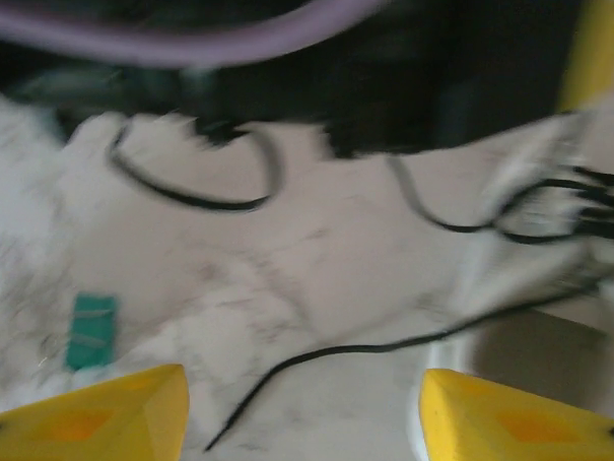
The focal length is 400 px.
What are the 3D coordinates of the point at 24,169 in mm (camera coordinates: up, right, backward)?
(61, -281, -392)

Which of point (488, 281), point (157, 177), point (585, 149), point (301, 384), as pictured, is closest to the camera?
point (488, 281)

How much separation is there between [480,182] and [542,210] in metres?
0.08

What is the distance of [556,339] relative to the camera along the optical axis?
0.514ft

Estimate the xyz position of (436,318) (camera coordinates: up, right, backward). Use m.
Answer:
(-0.052, 0.077, -0.238)

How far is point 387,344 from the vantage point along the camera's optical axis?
23.6cm

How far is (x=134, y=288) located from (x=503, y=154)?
285 millimetres

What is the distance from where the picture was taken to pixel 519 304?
166mm

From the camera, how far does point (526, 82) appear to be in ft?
0.36

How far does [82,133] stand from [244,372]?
0.31m

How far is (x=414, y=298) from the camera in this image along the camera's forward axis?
0.25 metres

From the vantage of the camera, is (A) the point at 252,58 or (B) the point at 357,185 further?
(B) the point at 357,185

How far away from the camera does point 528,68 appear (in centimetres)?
10.9

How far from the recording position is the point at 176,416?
0.09 meters

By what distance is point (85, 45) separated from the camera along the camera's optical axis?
0.10 meters

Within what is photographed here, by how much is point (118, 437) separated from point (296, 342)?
7.52 inches

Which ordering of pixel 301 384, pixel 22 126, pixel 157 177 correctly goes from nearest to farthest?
pixel 301 384, pixel 157 177, pixel 22 126

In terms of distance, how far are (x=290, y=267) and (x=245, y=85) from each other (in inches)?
6.94

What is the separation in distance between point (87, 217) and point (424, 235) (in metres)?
0.28

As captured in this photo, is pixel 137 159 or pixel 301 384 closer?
pixel 301 384

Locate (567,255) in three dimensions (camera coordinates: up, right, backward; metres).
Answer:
(-0.010, 0.109, -0.167)

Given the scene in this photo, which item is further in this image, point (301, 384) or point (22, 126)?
point (22, 126)

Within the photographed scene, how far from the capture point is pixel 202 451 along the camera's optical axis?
227 mm
